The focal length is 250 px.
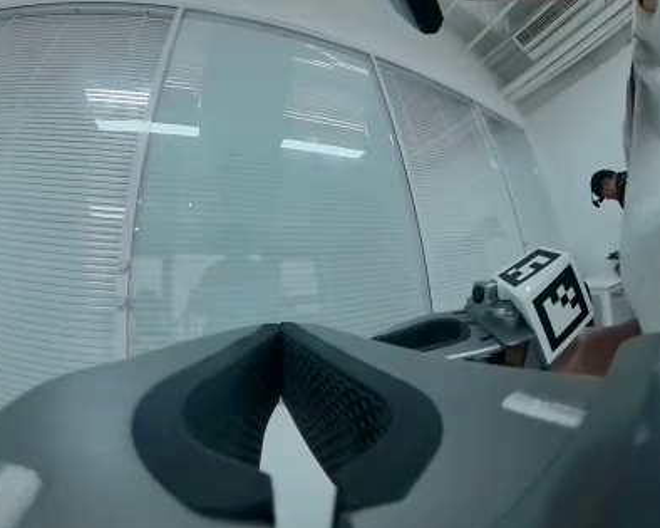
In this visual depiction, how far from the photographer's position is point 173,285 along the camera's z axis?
2.087ft

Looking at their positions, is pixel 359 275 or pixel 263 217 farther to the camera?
pixel 359 275

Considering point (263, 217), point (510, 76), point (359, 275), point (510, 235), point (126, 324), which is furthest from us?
point (510, 76)

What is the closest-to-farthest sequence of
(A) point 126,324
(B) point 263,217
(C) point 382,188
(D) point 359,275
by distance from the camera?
(A) point 126,324
(B) point 263,217
(D) point 359,275
(C) point 382,188

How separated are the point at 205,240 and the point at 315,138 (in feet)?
1.92

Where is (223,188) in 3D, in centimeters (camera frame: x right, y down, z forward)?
(-33.6, -23.2, 72.5)

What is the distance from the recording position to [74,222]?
500 millimetres

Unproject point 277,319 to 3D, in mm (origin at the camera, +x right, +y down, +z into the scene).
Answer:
(-155, 171, 766)

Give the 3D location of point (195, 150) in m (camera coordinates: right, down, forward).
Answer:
(-0.440, -0.361, 0.687)

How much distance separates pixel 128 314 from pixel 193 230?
0.30 meters

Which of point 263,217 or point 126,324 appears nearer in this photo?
point 126,324

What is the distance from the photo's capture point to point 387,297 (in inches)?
38.16

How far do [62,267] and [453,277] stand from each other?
1.46 meters

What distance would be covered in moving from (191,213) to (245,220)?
16.8 centimetres

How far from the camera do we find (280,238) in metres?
0.80

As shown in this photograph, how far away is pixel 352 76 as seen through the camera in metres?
1.07

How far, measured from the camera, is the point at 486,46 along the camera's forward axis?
1990 mm

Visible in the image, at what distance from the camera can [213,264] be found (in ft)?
2.28

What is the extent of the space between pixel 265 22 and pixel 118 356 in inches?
59.76

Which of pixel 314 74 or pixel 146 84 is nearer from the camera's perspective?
pixel 146 84

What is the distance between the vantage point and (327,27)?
1.05 meters

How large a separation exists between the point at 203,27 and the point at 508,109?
9.326ft

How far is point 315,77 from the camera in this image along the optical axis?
960 mm
